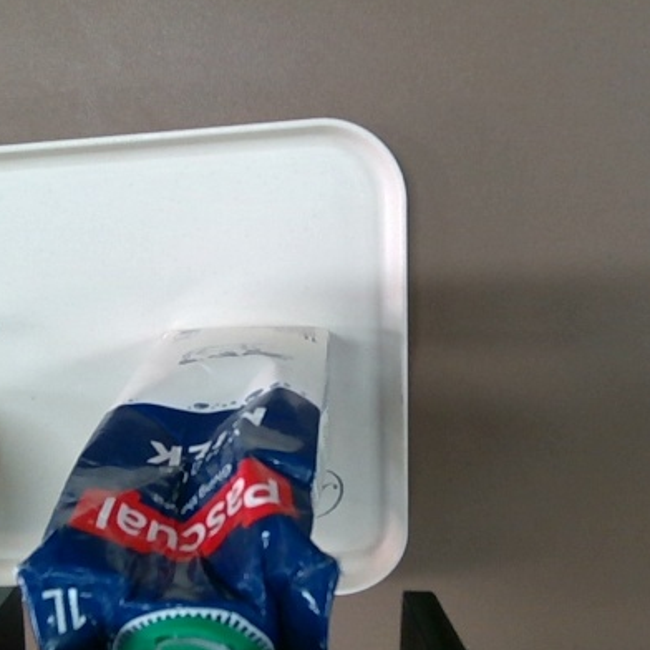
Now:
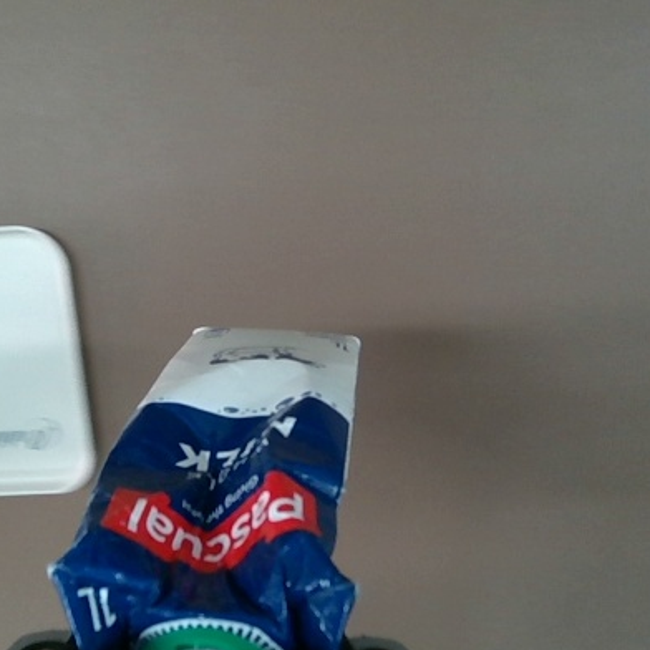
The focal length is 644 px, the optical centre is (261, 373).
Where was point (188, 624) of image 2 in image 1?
moved
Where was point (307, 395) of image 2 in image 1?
moved
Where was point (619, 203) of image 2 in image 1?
out of view
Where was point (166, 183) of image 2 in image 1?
[609, 31]
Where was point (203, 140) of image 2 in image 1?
out of view
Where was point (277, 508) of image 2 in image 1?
moved
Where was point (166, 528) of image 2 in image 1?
moved
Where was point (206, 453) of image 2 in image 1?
moved
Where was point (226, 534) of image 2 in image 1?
moved
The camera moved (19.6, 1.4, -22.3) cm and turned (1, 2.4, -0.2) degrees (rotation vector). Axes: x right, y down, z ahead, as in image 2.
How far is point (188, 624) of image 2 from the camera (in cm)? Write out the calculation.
Match in image 1: it moved, so can't triangulate
Estimated depth ~ 10.9 cm
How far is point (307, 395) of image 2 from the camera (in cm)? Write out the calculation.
Match in image 1: it moved, so can't triangulate
Estimated depth ~ 16.6 cm
